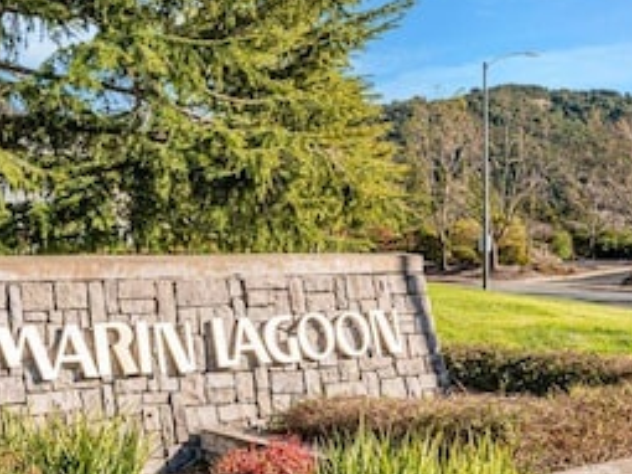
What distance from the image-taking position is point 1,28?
11.3 metres

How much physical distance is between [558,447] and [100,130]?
677 cm

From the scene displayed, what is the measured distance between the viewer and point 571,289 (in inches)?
1442

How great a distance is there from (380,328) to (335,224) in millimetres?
2689

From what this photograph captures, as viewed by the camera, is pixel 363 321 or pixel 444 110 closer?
pixel 363 321

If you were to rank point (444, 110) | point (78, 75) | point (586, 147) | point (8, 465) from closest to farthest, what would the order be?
point (8, 465) → point (78, 75) → point (444, 110) → point (586, 147)

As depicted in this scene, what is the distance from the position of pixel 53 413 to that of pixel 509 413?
11.6 ft

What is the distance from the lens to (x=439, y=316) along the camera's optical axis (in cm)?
1623

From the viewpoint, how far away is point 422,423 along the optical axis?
7.28 m

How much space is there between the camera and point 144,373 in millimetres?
8812

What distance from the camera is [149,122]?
11415 millimetres

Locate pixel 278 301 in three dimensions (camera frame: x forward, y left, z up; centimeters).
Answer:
(996, 37, -63)

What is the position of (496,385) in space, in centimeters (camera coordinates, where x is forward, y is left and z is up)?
(1122, -196, -162)

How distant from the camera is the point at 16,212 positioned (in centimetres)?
1144

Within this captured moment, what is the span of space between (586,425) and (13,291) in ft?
15.0

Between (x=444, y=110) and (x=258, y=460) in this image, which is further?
(x=444, y=110)

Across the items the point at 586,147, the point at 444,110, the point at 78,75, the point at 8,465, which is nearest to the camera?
the point at 8,465

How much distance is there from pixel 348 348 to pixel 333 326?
277 mm

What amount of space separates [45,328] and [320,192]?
4.50m

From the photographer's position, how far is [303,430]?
27.3 feet

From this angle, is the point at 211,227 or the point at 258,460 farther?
the point at 211,227

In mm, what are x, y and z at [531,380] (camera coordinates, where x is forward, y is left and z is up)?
(10847, -2254, -1511)

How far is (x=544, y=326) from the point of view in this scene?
15899mm
